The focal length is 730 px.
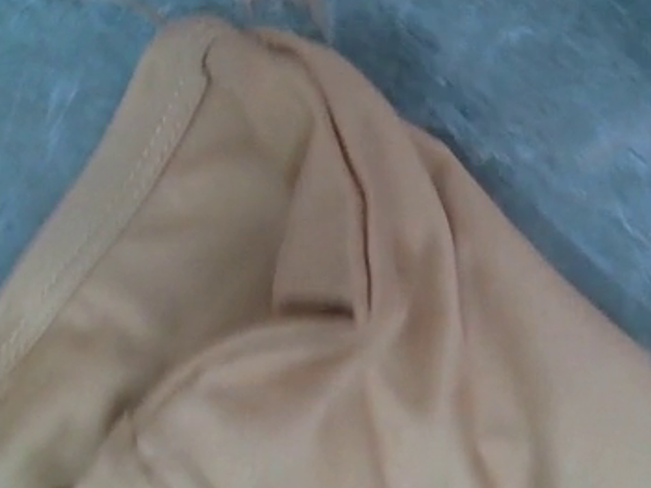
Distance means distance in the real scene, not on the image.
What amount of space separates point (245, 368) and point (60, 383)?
0.05m

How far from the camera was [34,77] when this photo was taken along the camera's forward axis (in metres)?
0.15

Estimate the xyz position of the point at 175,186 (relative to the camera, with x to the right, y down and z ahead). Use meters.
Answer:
(-0.031, -0.012, 0.153)

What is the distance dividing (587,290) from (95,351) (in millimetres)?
108

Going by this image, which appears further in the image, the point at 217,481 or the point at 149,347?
the point at 149,347

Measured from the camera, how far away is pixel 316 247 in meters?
0.13

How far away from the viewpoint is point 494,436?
0.16 m

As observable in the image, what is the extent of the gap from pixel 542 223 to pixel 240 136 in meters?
0.07

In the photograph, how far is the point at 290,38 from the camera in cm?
14.2

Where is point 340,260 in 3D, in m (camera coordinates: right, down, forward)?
(0.003, 0.003, 0.124)

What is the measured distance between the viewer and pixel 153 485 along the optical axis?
0.15 m

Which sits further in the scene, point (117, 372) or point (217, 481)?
point (117, 372)

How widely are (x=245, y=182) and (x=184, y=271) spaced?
0.02 meters

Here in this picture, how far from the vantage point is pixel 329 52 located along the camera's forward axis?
13.7 cm

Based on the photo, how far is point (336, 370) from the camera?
0.13 metres

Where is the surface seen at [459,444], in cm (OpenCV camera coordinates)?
(2.9, 4.3, 15.3)

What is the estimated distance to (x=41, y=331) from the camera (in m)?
0.16

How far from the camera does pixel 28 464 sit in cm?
16.8

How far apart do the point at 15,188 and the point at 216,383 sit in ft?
0.20

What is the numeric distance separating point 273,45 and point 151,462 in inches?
3.34
